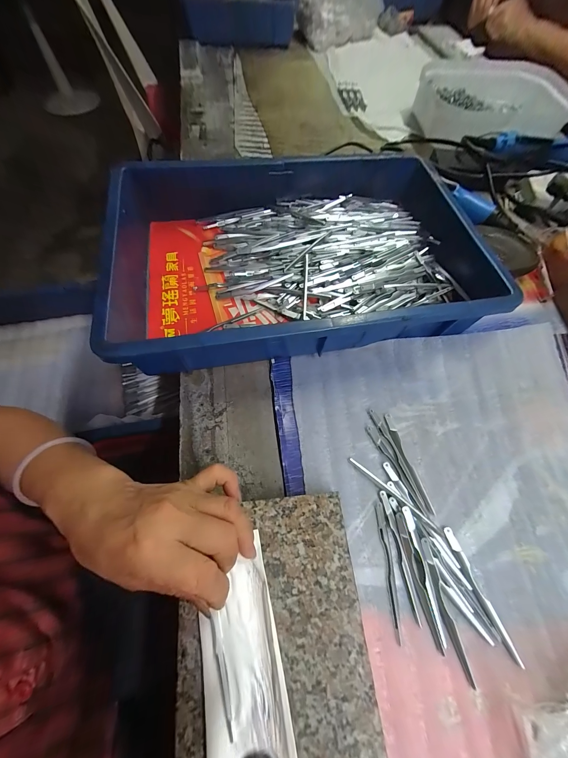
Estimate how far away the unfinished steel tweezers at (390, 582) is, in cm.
23.8
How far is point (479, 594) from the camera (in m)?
0.232
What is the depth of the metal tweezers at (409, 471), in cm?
27.9
